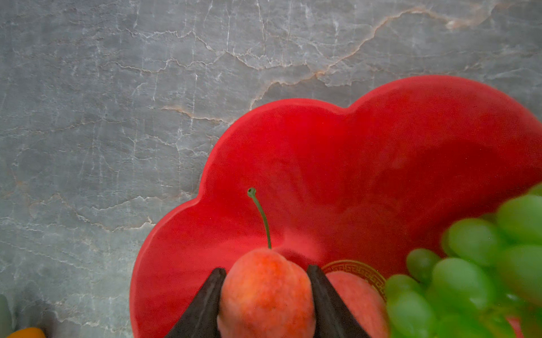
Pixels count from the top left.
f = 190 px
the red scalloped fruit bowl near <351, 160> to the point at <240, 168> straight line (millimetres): 68
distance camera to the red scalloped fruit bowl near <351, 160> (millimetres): 116
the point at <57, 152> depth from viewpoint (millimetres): 185
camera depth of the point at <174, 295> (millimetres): 113
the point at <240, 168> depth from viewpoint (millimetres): 110
